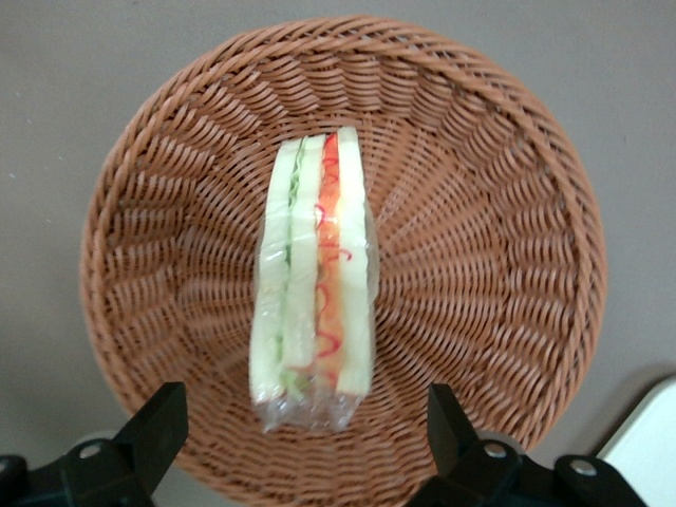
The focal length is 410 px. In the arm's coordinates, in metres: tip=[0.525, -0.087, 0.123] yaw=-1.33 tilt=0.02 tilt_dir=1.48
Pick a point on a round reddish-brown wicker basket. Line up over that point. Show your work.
Round reddish-brown wicker basket: at (489, 305)
Spot straight below the gripper: (310, 390)
Gap right in the picture ≈ 0.108 m
Gap up in the picture ≈ 0.003 m
Picture right, in the arm's axes = (cos(yaw), sin(yaw)) = (cos(-1.33), sin(-1.33)) = (0.238, -0.971)
Picture up, in the arm's axes = (-sin(yaw), cos(yaw)) = (0.971, 0.238)
Move = gap right * picture right + gap up * picture up = 0.108 * (0.238, -0.971) + 0.003 * (0.971, 0.238) = (0.029, -0.104) m
Goal = tip + move = (0.525, -0.087) + (0.029, -0.104) = (0.554, -0.191) m
Distance to move = sqrt(0.029^2 + (-0.104)^2) = 0.108 m
Lined up to begin with (within 0.02 m)? 0.108 >= 0.02, so no
